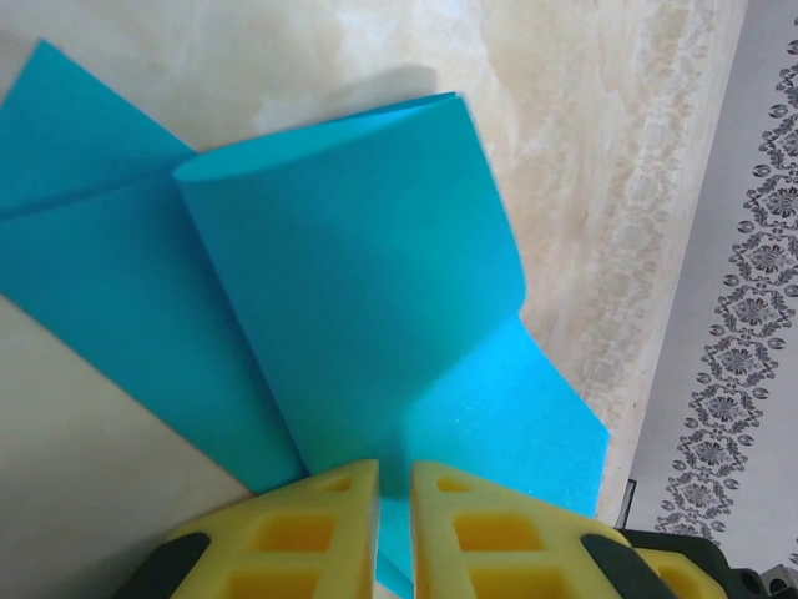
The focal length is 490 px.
Q: How far is the paper seen at (363, 287) from the end effector fingertips?
A: 4.0 cm
